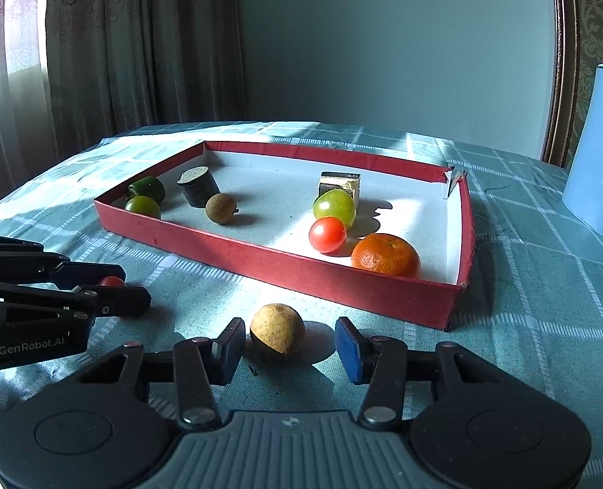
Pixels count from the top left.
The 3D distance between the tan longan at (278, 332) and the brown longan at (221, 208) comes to 14.1 centimeters.
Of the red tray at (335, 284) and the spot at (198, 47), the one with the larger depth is the spot at (198, 47).
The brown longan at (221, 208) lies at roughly 25.3 centimeters from the camera.
